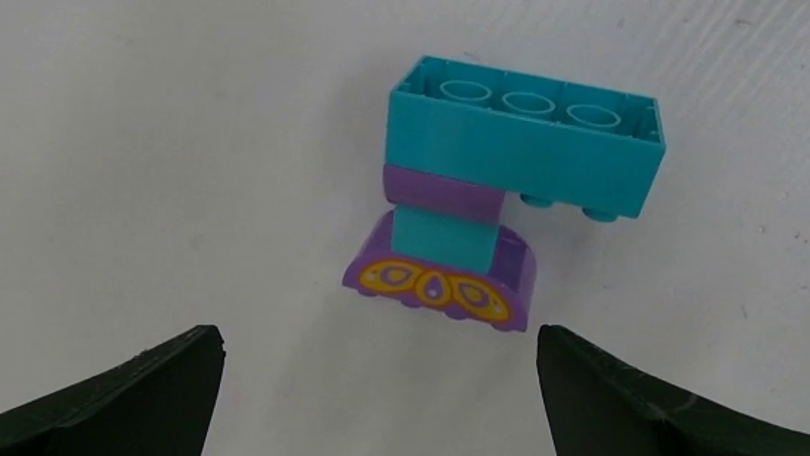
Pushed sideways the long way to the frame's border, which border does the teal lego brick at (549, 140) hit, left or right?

left

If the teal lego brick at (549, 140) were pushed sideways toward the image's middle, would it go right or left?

left

